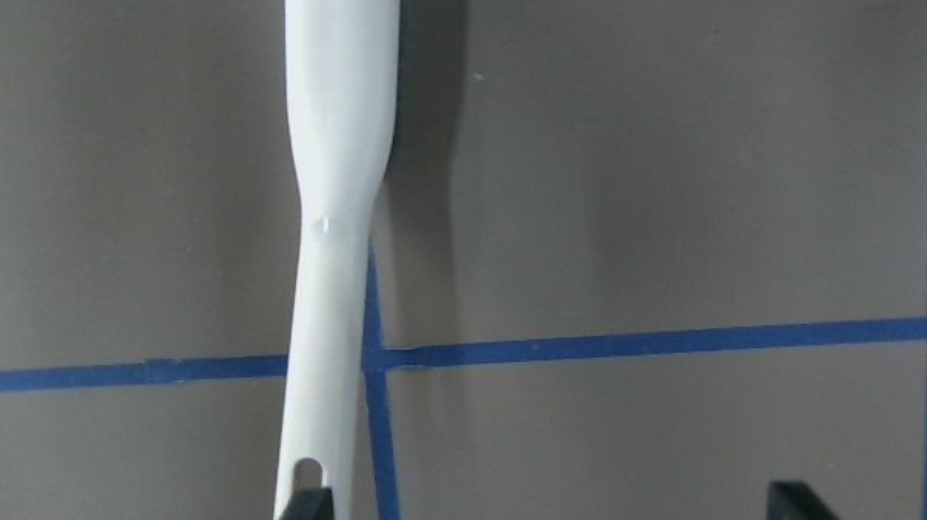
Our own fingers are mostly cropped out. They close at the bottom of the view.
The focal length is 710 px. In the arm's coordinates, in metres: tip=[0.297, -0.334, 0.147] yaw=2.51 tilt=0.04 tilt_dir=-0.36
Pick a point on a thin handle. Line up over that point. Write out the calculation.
Thin handle: pixel (330, 333)
Where the gripper would land: (537, 340)
Error right in the image ≈ -0.073 m
Error up in the image ≈ 0.020 m
Image right, in the arm's axes = (cos(yaw), sin(yaw)) = (cos(2.51), sin(2.51)) = (-0.807, 0.590)
Image up, in the arm's axes = (-sin(yaw), cos(yaw)) = (-0.590, -0.807)
Move = error right × image right + error up × image up = -0.073 × (-0.807, 0.590) + 0.020 × (-0.590, -0.807) = (0.047, -0.059) m
Goal = tip + move = (0.297, -0.334) + (0.047, -0.059) = (0.344, -0.393) m
Distance to move = √(0.047² + (-0.059)²) = 0.075 m
Lined up to begin with (within 0.02 m)? 0.075 ≥ 0.02, so no
